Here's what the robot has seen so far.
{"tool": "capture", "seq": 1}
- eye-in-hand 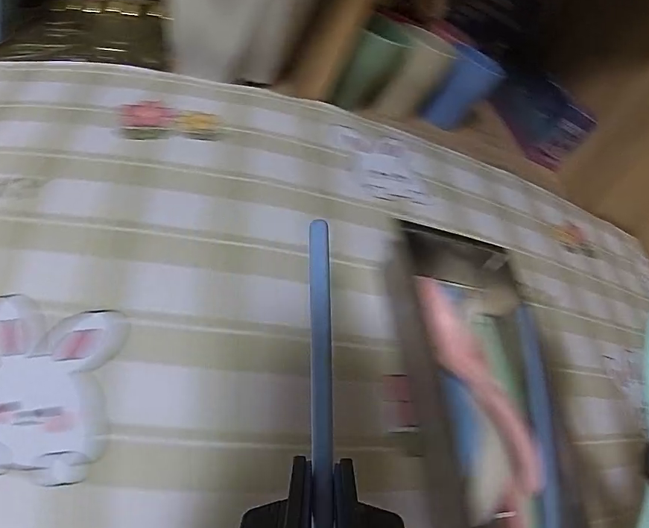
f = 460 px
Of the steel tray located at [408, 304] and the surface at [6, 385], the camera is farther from the steel tray located at [408, 304].
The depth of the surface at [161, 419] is 192 mm.
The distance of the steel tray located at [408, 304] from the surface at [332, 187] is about 128 mm.
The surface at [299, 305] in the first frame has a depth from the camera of 263 mm.
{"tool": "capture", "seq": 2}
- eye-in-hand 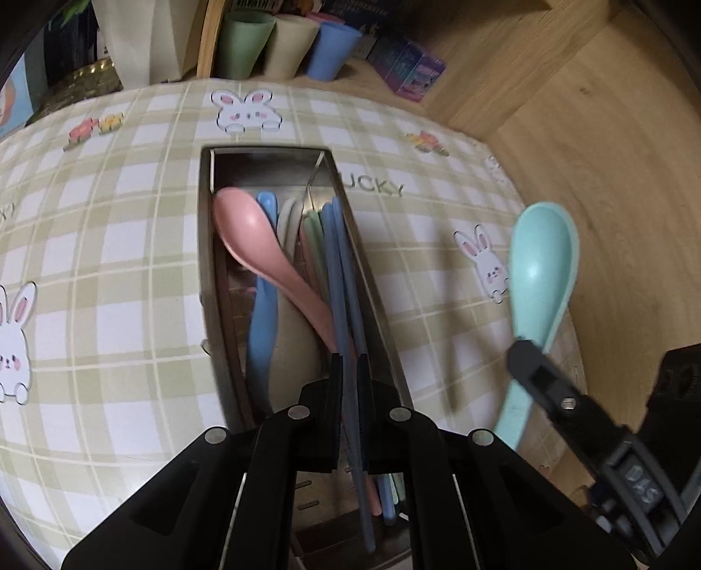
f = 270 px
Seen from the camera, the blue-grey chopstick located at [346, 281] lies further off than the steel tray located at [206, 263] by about 34 mm.
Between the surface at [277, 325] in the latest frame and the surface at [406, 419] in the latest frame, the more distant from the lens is the surface at [277, 325] in the latest frame.
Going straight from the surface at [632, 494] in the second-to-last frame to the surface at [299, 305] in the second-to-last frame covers 306 mm.
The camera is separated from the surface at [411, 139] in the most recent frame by 325 mm.
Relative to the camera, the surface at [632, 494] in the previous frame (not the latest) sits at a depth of 273 mm.
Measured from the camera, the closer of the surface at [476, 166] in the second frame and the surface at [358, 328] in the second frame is the surface at [358, 328] in the second frame.
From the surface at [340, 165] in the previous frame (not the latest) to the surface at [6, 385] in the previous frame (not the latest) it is 288 mm.
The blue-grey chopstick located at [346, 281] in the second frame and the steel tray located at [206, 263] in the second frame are 79 mm apart.
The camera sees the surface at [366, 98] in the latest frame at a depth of 375 mm.
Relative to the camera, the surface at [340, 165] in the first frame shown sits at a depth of 371 mm.
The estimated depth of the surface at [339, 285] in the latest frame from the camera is 154 mm.
